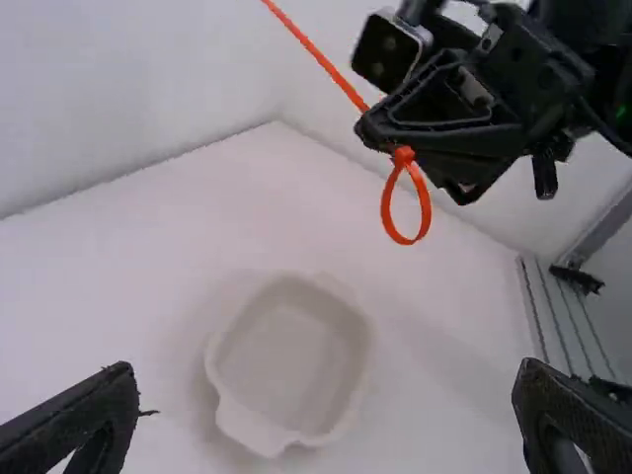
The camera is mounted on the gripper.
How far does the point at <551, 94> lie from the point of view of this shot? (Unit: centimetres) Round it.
19

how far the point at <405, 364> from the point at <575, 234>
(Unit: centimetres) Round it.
63

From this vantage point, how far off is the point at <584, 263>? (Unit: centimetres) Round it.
85

